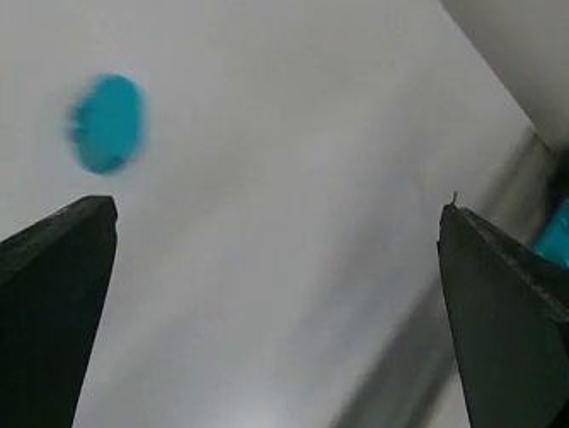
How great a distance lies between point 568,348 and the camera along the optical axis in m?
0.078

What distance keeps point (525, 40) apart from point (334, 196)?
1.258 feet

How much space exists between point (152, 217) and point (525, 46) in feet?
1.788

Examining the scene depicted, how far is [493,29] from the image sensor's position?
2.644ft

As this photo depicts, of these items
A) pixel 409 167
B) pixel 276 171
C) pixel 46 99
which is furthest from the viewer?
pixel 409 167

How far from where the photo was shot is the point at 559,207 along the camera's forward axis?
278mm

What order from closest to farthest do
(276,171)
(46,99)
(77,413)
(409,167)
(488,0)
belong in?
(77,413), (46,99), (276,171), (409,167), (488,0)

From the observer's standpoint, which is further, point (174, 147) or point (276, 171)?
point (276, 171)

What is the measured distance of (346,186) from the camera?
586 millimetres

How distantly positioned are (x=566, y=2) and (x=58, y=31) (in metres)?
0.561

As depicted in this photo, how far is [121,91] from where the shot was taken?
45.5 centimetres

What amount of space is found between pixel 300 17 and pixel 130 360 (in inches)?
14.13

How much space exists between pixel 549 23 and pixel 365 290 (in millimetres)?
428

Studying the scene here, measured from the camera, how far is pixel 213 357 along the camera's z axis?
18.29 inches

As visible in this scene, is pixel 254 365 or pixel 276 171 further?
pixel 276 171

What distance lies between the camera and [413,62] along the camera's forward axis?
2.309 ft

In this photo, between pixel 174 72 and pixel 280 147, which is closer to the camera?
pixel 174 72

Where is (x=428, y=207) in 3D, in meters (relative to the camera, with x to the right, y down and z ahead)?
(0.137, -0.007, 0.639)

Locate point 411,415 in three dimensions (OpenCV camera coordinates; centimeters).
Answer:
(10.1, 15.9, 54.9)

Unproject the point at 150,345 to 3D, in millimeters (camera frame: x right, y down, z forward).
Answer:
(-86, 83, 443)

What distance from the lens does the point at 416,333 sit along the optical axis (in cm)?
57.9

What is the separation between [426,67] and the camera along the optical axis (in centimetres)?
71.5

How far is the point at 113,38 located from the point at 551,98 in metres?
0.558
